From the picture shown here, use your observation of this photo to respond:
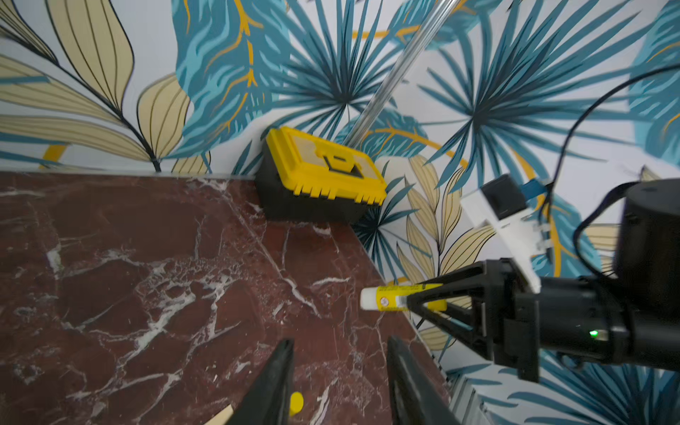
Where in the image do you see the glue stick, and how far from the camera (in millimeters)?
[389, 300], 265 millimeters

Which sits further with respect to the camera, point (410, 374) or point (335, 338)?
point (335, 338)

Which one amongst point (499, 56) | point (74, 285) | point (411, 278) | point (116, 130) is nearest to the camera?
point (74, 285)

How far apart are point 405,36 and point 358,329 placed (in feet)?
2.386

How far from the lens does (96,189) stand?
42.3cm

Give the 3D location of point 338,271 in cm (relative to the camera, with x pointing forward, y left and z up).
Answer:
(64.7, 0.1, -15.3)

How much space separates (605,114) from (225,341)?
0.801m

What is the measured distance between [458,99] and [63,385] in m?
0.859

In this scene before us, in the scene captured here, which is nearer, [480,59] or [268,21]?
[268,21]

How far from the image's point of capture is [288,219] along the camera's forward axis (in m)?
0.647

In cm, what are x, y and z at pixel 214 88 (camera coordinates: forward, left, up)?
(48.0, 25.1, 23.3)

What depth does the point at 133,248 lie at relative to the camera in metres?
0.399

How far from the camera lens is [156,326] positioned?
355mm

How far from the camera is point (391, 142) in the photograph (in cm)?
75.9

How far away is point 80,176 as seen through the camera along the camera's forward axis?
0.420m

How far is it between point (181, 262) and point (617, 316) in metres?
0.552

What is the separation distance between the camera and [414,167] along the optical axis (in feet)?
2.348

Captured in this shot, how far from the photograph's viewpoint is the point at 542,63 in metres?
0.514
